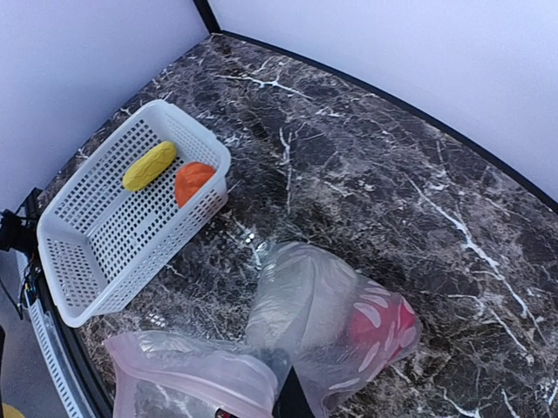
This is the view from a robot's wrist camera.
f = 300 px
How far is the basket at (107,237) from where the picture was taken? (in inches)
Somewhere near 20.1 inches.
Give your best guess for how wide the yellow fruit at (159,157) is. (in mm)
Just about 47 millimeters.
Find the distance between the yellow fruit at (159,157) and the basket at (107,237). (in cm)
It's about 18.5 centimeters.
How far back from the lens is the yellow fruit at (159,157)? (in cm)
It's 51.0 centimeters away.
